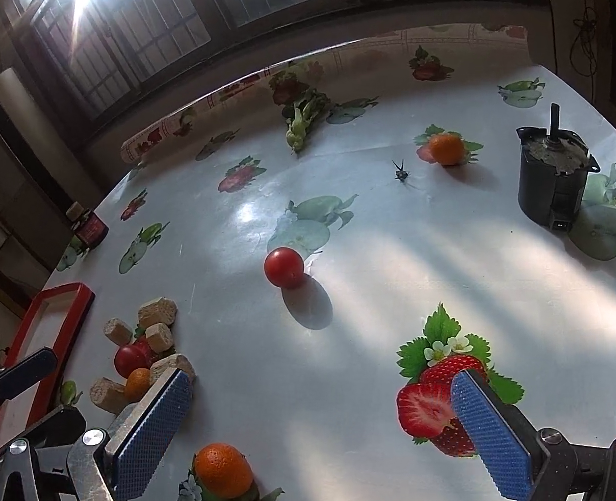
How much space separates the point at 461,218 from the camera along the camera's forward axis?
0.769 feet

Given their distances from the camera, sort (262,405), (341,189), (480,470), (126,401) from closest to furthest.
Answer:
(480,470) → (262,405) → (126,401) → (341,189)

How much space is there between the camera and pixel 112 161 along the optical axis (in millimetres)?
1807

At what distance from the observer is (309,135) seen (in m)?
0.431

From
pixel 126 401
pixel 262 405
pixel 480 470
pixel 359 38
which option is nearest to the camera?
pixel 480 470

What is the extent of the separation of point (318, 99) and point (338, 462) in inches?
18.61

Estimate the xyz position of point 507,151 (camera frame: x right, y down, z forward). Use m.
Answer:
(0.206, -0.109, 0.269)

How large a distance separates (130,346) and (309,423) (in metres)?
0.182

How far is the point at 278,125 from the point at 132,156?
371 millimetres

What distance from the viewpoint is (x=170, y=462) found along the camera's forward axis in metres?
0.179

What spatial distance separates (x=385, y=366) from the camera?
0.180 m

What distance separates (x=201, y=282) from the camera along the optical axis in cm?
30.0

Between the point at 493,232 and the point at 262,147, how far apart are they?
359mm

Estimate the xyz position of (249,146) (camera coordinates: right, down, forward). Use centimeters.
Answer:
(-9.6, -17.0, 48.7)

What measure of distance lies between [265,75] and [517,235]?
47.8 cm

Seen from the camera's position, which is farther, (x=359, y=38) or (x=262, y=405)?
(x=359, y=38)

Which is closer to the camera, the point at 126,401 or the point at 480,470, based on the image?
the point at 480,470

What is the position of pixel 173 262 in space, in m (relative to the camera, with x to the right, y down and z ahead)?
(-0.158, 0.012, 0.344)

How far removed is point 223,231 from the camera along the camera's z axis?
343mm

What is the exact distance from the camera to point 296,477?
15.0cm

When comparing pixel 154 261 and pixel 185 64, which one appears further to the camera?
pixel 185 64

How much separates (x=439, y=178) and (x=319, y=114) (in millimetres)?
272

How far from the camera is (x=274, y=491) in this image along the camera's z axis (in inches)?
5.79
